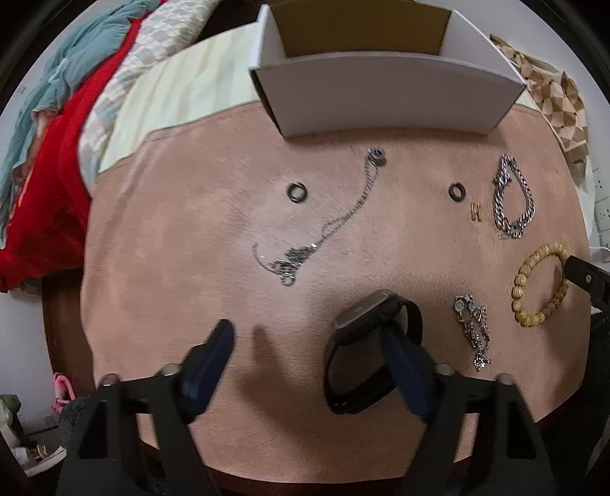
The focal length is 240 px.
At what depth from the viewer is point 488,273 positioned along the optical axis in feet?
0.404

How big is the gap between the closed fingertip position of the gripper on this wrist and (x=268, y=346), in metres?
0.033

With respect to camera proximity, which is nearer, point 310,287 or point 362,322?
point 362,322

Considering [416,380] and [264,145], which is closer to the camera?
[416,380]

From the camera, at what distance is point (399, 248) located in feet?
0.444

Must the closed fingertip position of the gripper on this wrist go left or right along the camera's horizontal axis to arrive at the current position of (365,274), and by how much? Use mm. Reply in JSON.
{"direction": "right", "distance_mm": 35}

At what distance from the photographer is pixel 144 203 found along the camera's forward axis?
17.1 cm

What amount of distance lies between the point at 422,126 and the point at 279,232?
5.34 inches

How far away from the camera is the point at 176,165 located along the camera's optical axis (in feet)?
0.559

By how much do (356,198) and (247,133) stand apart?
0.102m

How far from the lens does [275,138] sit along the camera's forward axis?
0.522 feet

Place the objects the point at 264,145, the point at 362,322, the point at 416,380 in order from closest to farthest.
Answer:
the point at 416,380
the point at 362,322
the point at 264,145

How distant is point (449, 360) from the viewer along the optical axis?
0.395 feet

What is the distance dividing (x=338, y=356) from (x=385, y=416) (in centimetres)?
5.5

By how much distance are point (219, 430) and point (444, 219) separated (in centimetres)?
22.3

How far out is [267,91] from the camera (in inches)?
4.36

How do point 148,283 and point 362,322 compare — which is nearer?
point 362,322

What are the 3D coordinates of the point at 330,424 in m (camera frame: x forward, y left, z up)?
(0.126, -0.016, -0.109)

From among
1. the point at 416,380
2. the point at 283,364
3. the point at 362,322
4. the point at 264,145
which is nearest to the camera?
the point at 416,380

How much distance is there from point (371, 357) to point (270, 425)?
0.280 feet

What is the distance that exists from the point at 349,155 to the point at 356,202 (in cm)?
3.6

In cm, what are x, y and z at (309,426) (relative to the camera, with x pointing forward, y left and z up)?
(12.7, -0.1, -11.2)

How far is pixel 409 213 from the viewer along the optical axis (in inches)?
5.40

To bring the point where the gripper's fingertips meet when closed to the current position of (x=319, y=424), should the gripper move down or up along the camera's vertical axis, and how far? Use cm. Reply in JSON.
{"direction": "down", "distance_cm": 7.5}

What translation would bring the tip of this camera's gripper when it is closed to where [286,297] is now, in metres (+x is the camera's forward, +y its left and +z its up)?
(0.011, 0.013, 0.011)

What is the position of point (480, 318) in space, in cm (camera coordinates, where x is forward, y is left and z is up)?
(12.0, -11.4, -3.9)

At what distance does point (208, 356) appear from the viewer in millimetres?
85
